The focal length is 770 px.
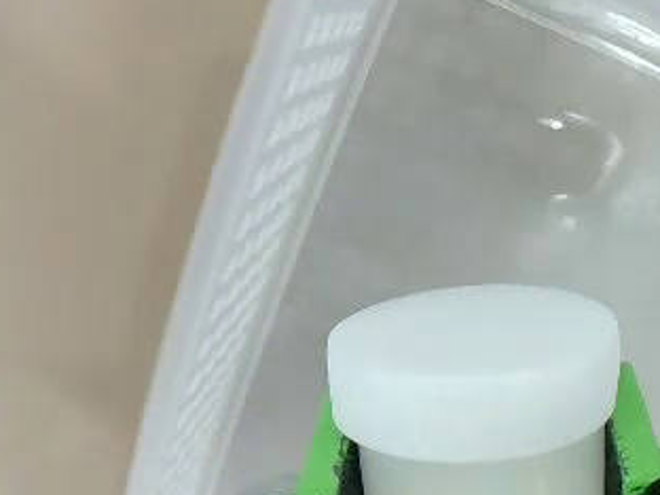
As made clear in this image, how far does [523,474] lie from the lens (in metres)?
0.114

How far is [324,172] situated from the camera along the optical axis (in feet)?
0.754

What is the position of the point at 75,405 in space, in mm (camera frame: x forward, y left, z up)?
(282, 99, -61)

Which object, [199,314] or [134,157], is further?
[134,157]

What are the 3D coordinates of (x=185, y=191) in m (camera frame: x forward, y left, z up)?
(0.241, 0.046, 0.017)

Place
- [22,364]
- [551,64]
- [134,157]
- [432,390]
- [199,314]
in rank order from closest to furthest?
[432,390] < [199,314] < [551,64] < [134,157] < [22,364]

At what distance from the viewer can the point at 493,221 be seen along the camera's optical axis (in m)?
0.226

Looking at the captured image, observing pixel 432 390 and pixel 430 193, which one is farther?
pixel 430 193

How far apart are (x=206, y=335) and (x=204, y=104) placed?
77mm

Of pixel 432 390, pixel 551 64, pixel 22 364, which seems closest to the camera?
pixel 432 390

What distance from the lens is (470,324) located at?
5.27 inches

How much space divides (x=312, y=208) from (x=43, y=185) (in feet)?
0.310

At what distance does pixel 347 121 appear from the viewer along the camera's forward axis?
22.2 centimetres

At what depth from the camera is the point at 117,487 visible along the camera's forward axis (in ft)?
0.965

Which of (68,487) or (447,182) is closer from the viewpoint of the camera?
(447,182)

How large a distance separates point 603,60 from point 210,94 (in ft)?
0.383

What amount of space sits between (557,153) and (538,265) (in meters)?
0.036

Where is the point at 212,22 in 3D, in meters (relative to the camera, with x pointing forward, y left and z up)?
(0.220, 0.036, 0.066)

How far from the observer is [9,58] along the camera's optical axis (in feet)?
0.772

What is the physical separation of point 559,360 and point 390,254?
0.406 feet

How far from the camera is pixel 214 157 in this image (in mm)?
236

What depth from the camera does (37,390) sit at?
0.283 m

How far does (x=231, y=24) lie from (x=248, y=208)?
2.88 inches
